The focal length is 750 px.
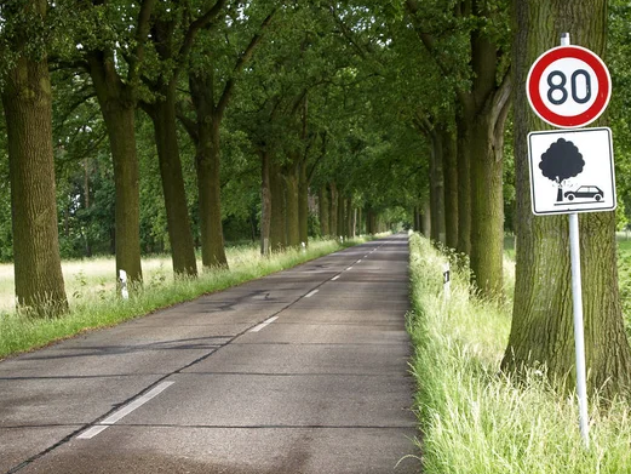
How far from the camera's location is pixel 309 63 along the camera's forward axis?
30.4m

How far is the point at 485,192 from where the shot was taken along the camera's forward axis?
1515 centimetres

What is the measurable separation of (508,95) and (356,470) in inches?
435

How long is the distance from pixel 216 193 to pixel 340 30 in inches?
263

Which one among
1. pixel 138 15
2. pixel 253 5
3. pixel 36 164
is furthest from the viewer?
pixel 253 5

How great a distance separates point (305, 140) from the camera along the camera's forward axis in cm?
3867

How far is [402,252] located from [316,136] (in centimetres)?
1111

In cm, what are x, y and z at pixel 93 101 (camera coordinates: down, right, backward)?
(-466, -762, -2607)

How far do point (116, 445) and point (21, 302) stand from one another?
28.2ft

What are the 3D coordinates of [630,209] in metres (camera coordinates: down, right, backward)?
(-1.92, 21.73, -51.77)

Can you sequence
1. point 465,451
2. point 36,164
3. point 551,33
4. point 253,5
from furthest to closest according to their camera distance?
point 253,5
point 36,164
point 551,33
point 465,451

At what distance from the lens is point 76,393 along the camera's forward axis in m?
8.17

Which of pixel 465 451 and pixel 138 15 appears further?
pixel 138 15

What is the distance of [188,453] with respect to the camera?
5818 millimetres

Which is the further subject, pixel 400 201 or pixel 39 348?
pixel 400 201

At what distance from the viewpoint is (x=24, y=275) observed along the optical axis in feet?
44.9

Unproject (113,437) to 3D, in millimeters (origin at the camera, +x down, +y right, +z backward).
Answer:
(1685, -1705, -6354)

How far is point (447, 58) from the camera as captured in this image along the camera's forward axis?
588 inches

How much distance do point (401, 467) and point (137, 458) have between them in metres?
1.99

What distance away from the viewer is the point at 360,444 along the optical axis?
20.0 ft

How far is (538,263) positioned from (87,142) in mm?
19995

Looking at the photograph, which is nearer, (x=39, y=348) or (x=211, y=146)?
(x=39, y=348)

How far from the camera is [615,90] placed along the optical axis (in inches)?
567
